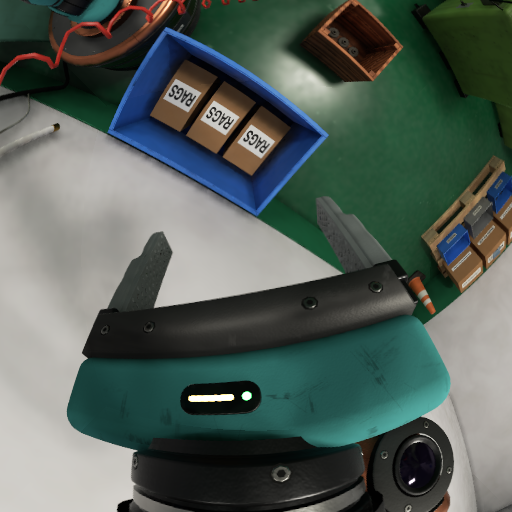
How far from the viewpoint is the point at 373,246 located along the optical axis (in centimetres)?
9.1

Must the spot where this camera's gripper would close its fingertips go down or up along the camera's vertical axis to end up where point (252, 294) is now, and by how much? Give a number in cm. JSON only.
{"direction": "down", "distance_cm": 3.3}

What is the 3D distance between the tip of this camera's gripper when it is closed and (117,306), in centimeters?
9.3

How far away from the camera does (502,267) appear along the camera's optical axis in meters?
1.30

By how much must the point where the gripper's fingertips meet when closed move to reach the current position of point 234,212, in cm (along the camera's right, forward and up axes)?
(-7.2, 70.1, 14.8)

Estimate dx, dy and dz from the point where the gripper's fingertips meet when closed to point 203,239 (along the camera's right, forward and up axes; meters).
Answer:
(-0.136, 0.459, 0.025)

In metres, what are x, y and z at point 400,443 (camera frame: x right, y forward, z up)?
(0.048, 0.043, -0.062)

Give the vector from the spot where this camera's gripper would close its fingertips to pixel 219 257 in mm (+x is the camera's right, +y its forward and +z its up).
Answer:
(-88, 452, -25)

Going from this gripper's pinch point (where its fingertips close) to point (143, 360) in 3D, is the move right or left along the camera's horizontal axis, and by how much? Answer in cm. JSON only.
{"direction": "left", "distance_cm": 2.1}

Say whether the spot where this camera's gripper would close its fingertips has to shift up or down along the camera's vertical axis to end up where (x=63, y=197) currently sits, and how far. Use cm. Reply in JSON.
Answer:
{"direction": "up", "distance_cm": 11.3}

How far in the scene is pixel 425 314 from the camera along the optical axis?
197.6 cm

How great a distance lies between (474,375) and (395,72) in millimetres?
2628

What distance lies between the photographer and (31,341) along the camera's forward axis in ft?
0.59

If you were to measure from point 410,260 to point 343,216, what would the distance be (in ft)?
7.38

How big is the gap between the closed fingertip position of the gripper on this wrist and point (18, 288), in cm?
37.1

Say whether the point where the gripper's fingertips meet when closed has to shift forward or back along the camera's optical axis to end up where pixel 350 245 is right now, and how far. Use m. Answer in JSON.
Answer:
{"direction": "back", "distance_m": 0.055}

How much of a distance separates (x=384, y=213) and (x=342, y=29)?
1.28m

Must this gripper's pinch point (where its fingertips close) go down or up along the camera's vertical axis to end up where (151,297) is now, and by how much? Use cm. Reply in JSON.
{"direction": "down", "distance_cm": 4.5}

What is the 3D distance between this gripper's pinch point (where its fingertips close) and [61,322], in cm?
31.8

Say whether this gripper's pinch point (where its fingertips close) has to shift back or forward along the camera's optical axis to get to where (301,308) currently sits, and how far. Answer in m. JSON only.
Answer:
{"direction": "back", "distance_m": 0.092}
